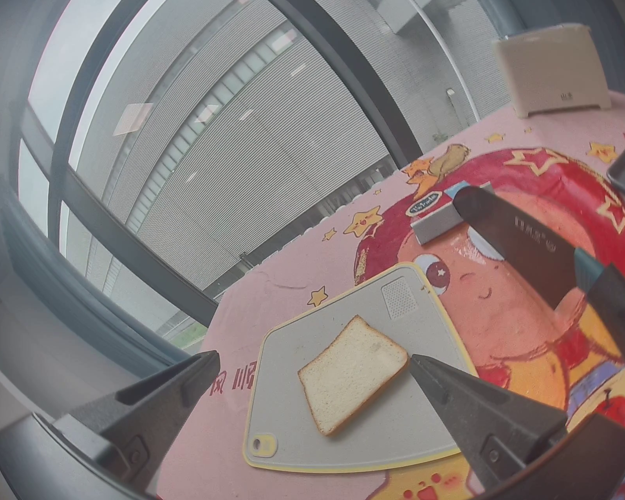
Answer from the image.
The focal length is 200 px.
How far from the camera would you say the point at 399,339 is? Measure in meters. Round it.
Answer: Roughly 0.17 m from the viewpoint.
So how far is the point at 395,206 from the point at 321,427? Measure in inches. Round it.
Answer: About 13 in apart.
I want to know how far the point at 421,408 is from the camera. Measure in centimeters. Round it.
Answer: It's 12 cm away.
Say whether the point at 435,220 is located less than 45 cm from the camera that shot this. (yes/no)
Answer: yes
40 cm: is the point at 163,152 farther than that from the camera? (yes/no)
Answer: yes
